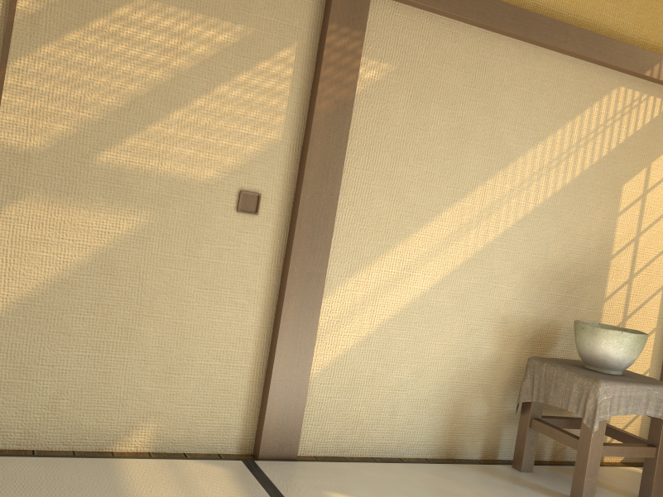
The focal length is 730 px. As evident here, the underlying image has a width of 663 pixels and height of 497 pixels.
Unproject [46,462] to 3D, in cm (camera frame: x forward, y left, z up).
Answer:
(292, 112, -84)

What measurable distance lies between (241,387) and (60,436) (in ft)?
2.59

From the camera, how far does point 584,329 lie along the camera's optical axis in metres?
3.61

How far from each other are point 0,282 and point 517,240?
2.52 m

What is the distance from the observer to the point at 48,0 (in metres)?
2.93

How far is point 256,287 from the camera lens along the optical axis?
337cm

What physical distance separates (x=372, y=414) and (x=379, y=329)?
1.40ft

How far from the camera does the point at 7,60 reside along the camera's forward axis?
2.89 metres

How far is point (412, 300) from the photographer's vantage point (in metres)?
3.70

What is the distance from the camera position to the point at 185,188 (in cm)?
321

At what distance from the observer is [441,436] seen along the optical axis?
3.84 m

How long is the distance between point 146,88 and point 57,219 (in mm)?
659

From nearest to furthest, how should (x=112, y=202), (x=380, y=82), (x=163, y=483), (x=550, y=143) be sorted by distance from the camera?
1. (x=163, y=483)
2. (x=112, y=202)
3. (x=380, y=82)
4. (x=550, y=143)

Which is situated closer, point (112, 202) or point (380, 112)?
point (112, 202)

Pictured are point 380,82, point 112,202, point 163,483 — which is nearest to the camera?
point 163,483

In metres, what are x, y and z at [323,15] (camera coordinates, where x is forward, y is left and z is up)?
(3.38, 0.04, 1.08)

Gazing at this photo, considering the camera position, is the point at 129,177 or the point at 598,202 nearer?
the point at 129,177

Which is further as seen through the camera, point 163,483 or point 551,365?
point 551,365

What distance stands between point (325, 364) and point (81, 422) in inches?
44.0

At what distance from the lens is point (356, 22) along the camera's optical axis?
11.0 feet

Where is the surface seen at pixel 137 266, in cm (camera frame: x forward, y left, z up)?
(316, 83, -8)

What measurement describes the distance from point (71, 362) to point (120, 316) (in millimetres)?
269

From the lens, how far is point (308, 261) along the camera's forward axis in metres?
3.38
